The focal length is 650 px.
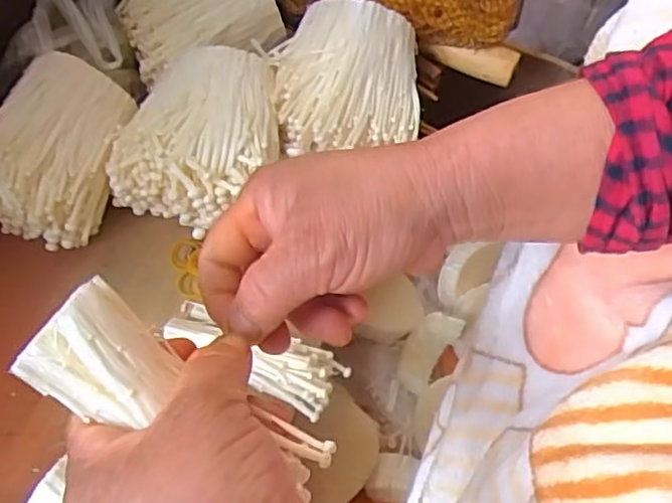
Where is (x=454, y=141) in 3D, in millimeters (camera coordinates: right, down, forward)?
(49, -46, 268)

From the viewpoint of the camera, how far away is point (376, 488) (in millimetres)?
490

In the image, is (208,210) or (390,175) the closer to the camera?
(390,175)

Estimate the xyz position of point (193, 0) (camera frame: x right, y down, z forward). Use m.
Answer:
(-0.110, -0.193, 0.497)

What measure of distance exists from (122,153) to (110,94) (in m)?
0.05

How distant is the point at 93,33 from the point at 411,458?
40.9cm

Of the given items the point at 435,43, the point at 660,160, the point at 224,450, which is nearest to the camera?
the point at 224,450

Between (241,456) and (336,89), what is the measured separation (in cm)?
32.2

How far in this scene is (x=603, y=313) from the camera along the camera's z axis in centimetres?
34.2

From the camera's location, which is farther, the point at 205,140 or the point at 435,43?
the point at 435,43

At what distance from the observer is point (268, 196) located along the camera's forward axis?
27.2 cm

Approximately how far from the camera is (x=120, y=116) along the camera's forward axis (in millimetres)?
469

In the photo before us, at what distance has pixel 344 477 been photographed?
479 millimetres

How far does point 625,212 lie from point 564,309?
10.4 cm

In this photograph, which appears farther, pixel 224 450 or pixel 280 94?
pixel 280 94

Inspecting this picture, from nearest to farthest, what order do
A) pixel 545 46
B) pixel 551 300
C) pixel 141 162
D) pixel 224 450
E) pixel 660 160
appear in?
pixel 224 450 → pixel 660 160 → pixel 551 300 → pixel 141 162 → pixel 545 46

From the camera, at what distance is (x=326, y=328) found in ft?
0.96

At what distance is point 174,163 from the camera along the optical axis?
0.43 metres

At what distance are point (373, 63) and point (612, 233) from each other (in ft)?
0.84

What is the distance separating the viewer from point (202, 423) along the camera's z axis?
0.20m

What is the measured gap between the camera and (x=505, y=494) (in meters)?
0.28

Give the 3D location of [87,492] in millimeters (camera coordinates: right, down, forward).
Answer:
(-79, 76, 205)

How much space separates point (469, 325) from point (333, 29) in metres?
0.25
